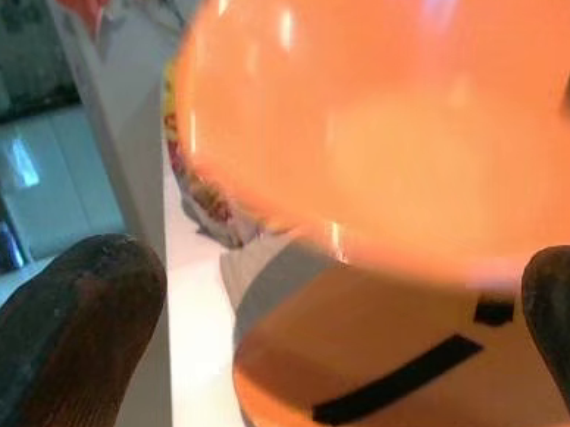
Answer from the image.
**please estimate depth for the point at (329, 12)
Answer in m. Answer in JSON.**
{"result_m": 0.231}

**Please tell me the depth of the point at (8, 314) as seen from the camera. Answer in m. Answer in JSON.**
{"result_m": 0.070}

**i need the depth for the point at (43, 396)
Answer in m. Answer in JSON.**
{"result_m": 0.064}

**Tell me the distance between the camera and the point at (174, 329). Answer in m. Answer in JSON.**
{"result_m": 0.346}

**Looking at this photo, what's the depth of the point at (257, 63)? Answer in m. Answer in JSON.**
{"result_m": 0.209}

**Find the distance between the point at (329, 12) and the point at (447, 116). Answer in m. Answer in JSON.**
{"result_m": 0.061}

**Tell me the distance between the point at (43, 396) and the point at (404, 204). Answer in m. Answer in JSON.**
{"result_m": 0.158}

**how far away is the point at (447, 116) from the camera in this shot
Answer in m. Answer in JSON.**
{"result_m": 0.230}

